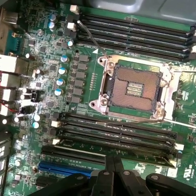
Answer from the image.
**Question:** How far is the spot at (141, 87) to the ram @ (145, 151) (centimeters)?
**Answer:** 8.1 cm

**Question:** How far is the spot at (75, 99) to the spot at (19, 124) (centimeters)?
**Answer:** 8.2 cm

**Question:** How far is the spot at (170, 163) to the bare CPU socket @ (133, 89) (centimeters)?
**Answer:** 9.6 cm

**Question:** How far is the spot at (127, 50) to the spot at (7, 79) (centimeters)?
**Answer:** 14.5 cm

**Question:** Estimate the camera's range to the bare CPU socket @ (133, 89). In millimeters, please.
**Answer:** 201 mm

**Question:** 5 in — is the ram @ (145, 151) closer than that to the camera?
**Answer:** no

